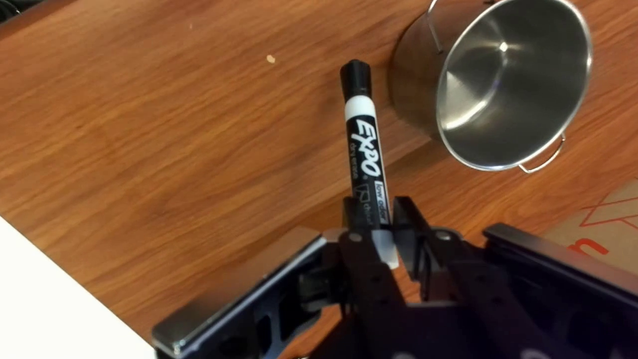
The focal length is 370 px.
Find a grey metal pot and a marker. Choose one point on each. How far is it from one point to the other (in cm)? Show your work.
Grey metal pot: pixel (492, 60), depth ≈ 25.7 cm
Marker: pixel (366, 171), depth ≈ 17.8 cm
Offset in the image plane ≈ 12.7 cm
Depth offset = 25.7 - 17.8 = 7.9 cm
Straight-line distance = √(offset in the image plane² + depth offset²) = √(12.7² + 7.9²) = 15.0 cm
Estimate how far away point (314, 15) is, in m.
0.219
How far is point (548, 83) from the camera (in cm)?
22.6
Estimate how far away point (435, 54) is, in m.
0.196
